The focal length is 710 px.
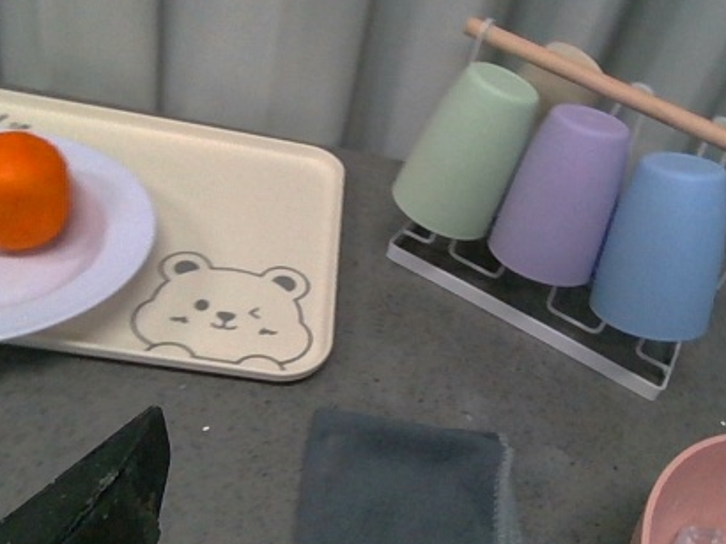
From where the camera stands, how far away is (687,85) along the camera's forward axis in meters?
0.634

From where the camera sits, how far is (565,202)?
1.500 ft

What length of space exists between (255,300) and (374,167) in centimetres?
23.0

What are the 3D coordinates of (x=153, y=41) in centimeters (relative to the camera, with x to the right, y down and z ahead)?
(-18.4, -20.2, 62.0)

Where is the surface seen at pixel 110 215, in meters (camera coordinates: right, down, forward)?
(-0.178, -0.040, 0.503)

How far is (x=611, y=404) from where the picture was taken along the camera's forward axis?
0.492 meters

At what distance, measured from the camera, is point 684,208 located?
0.423 meters

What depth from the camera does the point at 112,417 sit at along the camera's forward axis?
405 mm

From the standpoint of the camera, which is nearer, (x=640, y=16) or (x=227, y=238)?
(x=227, y=238)

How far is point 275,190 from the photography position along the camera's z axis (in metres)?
0.604

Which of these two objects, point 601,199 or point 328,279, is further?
point 328,279

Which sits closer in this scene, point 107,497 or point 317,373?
point 107,497

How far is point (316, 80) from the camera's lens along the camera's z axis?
0.645 m

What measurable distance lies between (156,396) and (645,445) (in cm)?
31.9

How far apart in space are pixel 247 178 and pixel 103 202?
0.445 feet

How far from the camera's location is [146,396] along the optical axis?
42.0cm

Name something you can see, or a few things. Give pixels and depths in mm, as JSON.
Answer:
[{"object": "orange", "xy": [9, 188], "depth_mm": 438}]

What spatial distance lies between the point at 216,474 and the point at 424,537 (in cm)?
11.8
